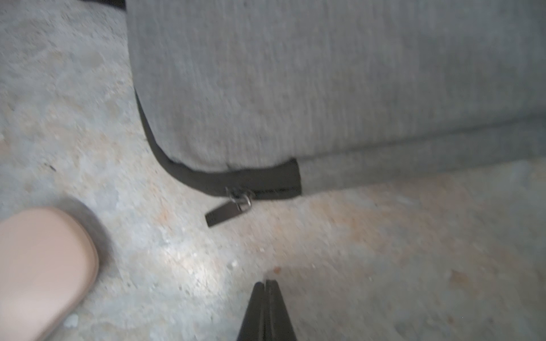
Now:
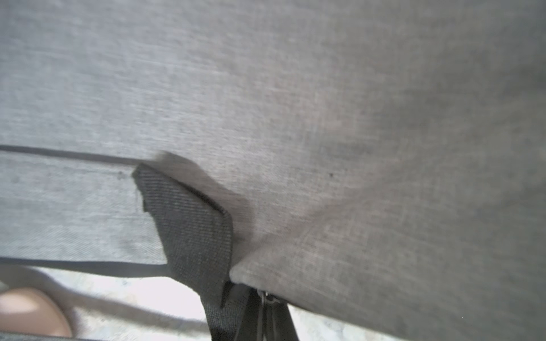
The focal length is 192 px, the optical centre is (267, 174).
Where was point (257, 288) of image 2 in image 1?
moved
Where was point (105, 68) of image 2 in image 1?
out of view
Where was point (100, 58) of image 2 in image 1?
out of view
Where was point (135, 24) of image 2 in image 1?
out of view
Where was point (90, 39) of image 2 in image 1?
out of view
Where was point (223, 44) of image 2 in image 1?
out of view
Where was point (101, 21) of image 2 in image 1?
out of view
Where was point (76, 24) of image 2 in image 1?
out of view
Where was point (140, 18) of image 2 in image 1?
out of view
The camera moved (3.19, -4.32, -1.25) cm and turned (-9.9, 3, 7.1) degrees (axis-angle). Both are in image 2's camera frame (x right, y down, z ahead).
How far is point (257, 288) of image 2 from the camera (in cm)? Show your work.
In image 1: it moved, so can't triangulate
Estimated depth ≈ 8.8 cm
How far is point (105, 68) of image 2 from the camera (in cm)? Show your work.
In image 1: out of view, so can't triangulate
Estimated depth ≈ 7.9 cm
